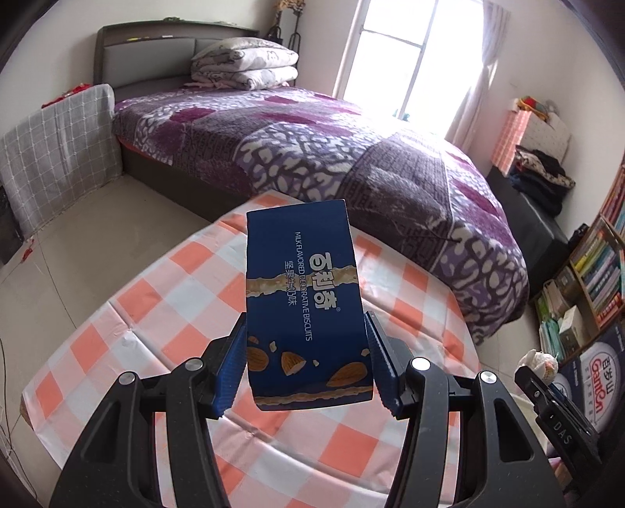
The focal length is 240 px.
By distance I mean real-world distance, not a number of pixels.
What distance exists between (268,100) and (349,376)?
4.320 feet

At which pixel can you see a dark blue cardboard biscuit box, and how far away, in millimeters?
(302, 296), 106 millimeters

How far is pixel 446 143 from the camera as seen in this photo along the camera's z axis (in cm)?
132.9

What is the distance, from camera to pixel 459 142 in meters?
1.731

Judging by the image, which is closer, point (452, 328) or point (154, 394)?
point (154, 394)

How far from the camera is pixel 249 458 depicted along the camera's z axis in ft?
0.609

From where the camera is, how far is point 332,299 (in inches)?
4.13

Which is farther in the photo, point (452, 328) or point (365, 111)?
point (365, 111)

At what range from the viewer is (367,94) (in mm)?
2065

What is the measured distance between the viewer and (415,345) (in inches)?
12.61

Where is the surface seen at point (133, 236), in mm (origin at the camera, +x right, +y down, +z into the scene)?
(-622, -81, 692)

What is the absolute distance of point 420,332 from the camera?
33.6 cm

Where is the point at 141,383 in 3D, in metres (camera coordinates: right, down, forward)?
(-0.058, 0.044, 0.061)

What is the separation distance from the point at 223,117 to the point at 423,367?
0.821m

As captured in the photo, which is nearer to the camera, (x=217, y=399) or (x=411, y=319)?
(x=217, y=399)

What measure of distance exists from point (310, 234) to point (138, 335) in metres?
0.279

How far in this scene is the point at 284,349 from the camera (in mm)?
97

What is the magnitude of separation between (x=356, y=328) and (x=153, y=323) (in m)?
0.285
